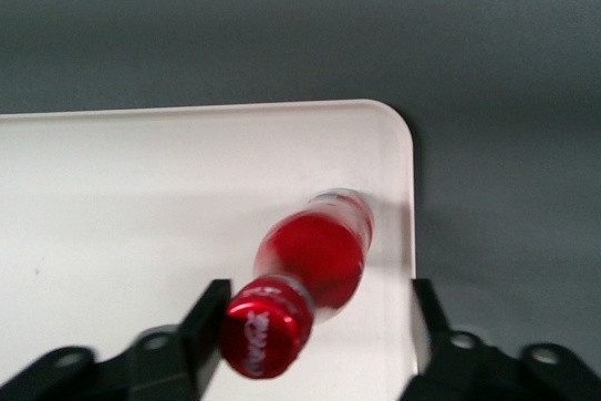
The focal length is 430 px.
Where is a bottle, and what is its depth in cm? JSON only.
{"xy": [309, 260], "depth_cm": 17.4}
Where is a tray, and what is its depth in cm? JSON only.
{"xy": [117, 211], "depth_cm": 33.6}
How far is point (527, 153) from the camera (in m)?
0.295
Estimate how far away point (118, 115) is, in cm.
33.5
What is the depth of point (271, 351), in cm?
12.9
